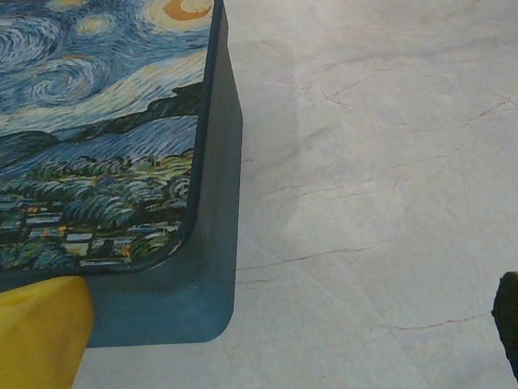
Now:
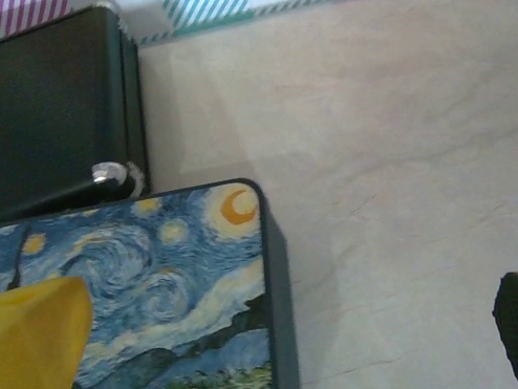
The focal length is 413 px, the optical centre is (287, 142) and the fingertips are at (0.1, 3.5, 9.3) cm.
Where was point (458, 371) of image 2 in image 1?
[448, 265]
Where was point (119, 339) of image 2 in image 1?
out of view
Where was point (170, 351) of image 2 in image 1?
[49, 134]
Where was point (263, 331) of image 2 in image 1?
[191, 118]
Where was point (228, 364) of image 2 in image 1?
[130, 150]
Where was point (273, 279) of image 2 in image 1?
[216, 71]
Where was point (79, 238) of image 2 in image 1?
out of view
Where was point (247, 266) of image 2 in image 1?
[185, 56]
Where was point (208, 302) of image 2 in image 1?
[120, 87]
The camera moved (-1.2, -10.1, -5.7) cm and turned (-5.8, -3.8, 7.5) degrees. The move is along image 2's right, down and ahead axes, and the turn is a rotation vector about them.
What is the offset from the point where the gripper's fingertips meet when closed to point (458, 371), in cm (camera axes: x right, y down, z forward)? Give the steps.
Same point in image 1: (448, 265)
Lens distortion: small
Corrected for the turn = (448, 265) rotated by (5.8, 3.8, -7.5) degrees = (489, 200)
Shift in y = 200 − 371 = -171 px
Pixels from centre = 200 − 142 = 58 px
Depth = (focal length × move down − pixels from centre × move ahead) / shift = (413 × (-10.1) − 58 × (-5.7)) / (-171) = (-4171.3 − (-330.6)) / (-171) = -3840.7 / (-171) = 22.5 cm
Right of the camera = (x − centre x) × depth / focal length = (458 − 287) × 22.5 / 413 = 9.3 cm
Down from the camera = (y − centre y) × depth / focal length = (371 − 142) × 22.5 / 413 = 12.5 cm
Offset = (right, down, depth) − fingertips = (9.3, 12.5, 22.5) − (0.1, 3.5, 9.3) = (9.2, 9.0, 13.2) cm
Is that point where the fingertips would close? no
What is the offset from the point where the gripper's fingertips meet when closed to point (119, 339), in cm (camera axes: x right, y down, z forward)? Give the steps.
Same point in image 1: out of view, so can't triangulate
Depth ≈ 19.3 cm
Right of the camera ≈ -8.0 cm
Down from the camera ≈ 9.3 cm
Offset = (right, down, depth) − fingertips = (-8.0, 9.3, 19.3) − (0.1, 3.5, 9.3) = (-8.1, 5.8, 10.0) cm
Is that point where the fingertips would close? no
